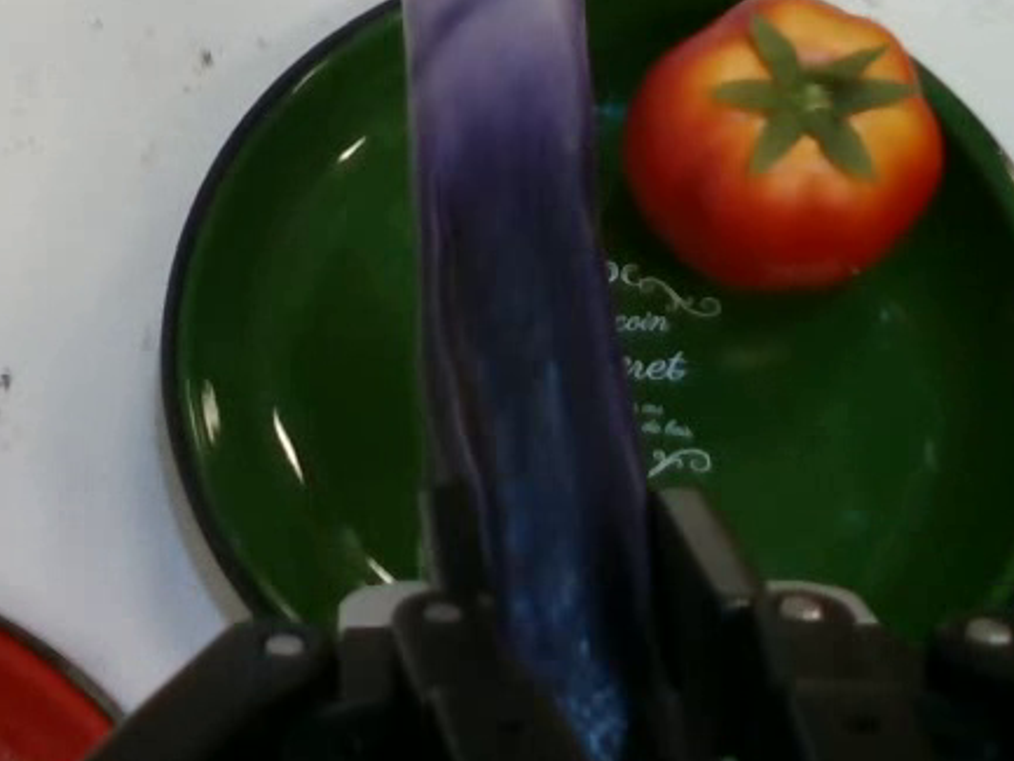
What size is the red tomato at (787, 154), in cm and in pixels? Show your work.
Actual size ≈ 7.0 cm
Edges: (705, 30), (863, 267)
Apparent size = √((863 - 705)² + (267 - 30)²) = 285 px
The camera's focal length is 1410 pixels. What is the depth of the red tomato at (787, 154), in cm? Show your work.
Depth = focal length · actual size / apparent size = 1410 · 7.0 / 285 = 34.6 cm
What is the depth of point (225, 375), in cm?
37.0
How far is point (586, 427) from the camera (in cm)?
17.5
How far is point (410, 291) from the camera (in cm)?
39.1
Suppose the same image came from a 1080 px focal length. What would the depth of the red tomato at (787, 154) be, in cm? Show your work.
Depth = focal length · actual size / apparent size = 1080 · 7.0 / 285 = 26.5 cm
